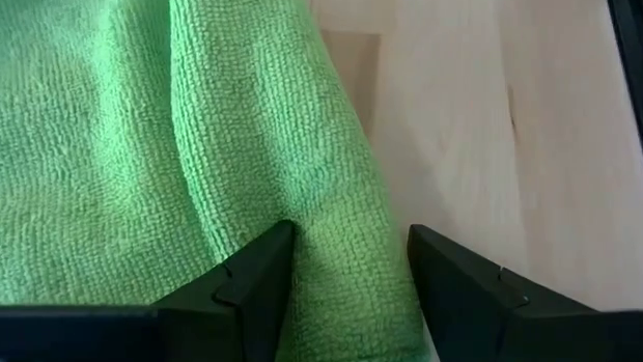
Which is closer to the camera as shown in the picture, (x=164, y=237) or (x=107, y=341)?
(x=107, y=341)

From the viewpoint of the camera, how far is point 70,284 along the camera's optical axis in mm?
101

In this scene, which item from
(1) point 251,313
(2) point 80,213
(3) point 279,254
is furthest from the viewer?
(2) point 80,213

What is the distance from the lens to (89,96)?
118 millimetres

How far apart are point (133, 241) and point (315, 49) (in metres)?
0.08

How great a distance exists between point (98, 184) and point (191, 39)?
0.06 metres

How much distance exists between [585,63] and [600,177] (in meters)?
0.05

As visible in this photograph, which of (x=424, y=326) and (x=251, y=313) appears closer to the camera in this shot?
(x=251, y=313)

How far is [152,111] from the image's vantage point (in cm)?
11.4

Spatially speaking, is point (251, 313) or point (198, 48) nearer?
point (251, 313)

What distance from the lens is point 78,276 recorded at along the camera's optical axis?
0.334 ft

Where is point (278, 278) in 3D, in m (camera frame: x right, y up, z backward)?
(-0.011, -0.024, -0.083)

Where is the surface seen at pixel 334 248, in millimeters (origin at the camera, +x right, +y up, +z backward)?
(4, -20, -97)

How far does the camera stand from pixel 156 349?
35 millimetres

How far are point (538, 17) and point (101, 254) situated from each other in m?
0.18

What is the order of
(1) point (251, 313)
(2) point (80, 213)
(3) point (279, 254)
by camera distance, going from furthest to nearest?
(2) point (80, 213) > (3) point (279, 254) > (1) point (251, 313)

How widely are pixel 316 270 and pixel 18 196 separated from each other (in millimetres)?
100

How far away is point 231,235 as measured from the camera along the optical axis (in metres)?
0.10

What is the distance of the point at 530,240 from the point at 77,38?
6.97 inches

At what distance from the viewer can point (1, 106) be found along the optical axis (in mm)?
114

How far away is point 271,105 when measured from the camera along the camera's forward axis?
0.11m

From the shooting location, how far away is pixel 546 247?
0.12m

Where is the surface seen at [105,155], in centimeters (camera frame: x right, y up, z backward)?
(-7.3, 0.9, -11.3)
